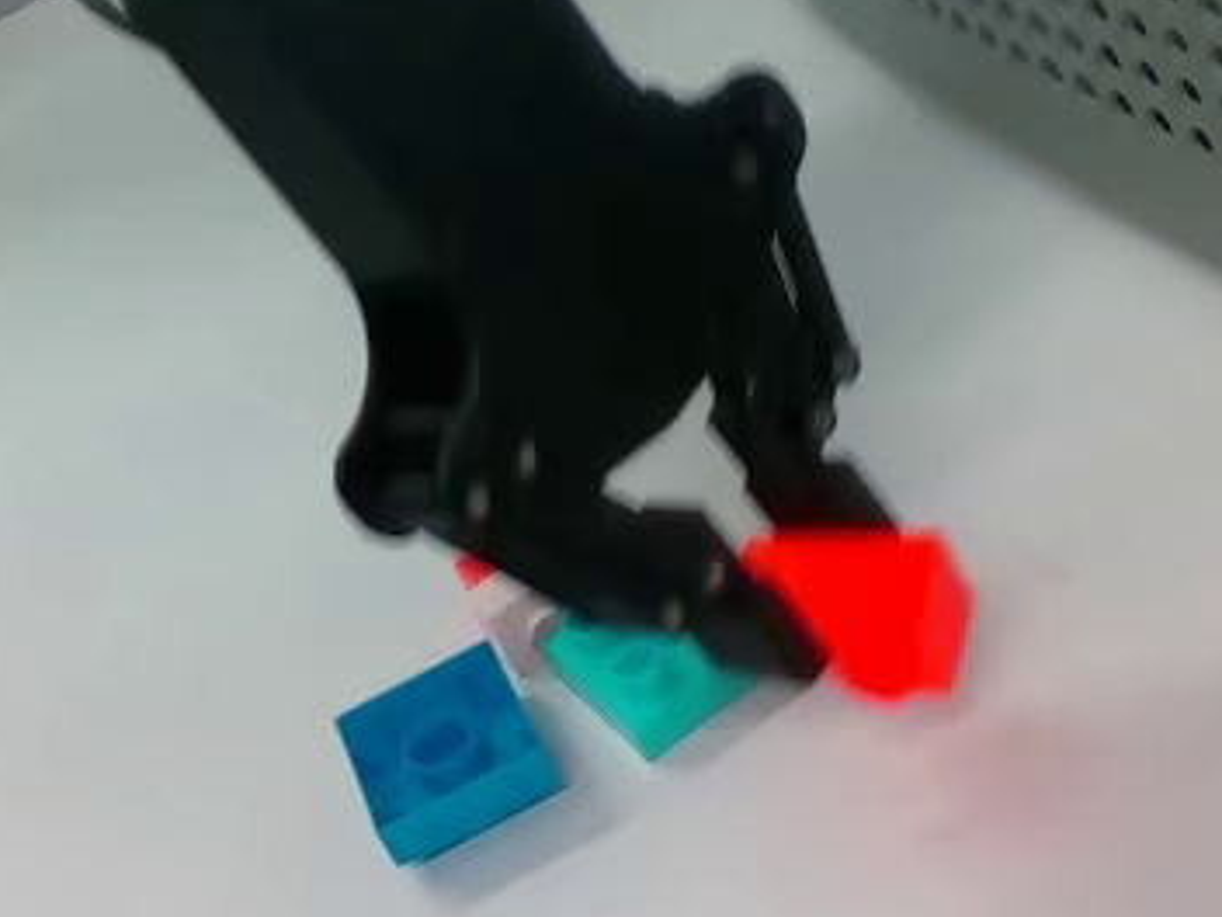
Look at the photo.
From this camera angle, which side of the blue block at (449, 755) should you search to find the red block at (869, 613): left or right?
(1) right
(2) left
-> 1
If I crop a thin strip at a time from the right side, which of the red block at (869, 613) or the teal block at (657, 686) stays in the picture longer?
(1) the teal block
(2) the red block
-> 1
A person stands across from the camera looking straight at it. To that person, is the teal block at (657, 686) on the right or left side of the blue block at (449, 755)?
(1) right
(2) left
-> 2
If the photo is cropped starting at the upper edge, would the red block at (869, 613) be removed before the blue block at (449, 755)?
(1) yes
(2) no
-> 1
